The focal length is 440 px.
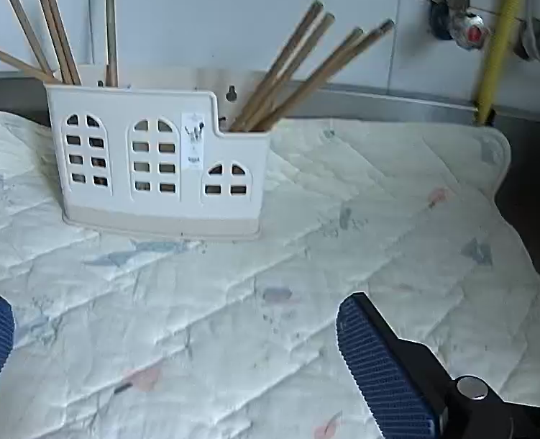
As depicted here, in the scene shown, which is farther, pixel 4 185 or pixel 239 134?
pixel 4 185

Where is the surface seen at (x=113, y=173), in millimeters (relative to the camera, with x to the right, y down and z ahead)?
(-135, -39, 368)

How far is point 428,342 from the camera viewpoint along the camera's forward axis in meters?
0.33

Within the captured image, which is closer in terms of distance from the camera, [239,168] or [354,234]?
[239,168]

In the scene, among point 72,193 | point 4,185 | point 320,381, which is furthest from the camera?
point 4,185

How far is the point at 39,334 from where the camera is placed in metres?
0.29

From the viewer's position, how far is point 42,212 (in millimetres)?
405

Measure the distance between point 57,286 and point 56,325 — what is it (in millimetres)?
45

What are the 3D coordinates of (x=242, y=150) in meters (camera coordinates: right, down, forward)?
(-0.022, -0.057, 0.365)

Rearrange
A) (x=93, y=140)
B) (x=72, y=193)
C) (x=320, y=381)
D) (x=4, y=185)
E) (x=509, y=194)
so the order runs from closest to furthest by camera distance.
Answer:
(x=320, y=381) → (x=93, y=140) → (x=72, y=193) → (x=4, y=185) → (x=509, y=194)

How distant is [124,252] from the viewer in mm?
377

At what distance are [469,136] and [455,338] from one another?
0.780 feet

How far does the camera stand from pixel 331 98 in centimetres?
45.0

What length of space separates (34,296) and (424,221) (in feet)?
1.28

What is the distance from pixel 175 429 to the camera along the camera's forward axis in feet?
0.82

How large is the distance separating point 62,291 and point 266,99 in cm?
23.3

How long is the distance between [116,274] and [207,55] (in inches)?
9.81

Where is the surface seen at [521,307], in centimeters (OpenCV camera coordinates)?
(23.6, 8.4, 35.7)

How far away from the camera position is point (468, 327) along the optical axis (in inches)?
13.43

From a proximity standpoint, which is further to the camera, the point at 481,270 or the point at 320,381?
the point at 481,270

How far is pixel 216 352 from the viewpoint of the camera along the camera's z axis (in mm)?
304

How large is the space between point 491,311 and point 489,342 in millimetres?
40

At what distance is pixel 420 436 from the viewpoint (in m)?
0.08
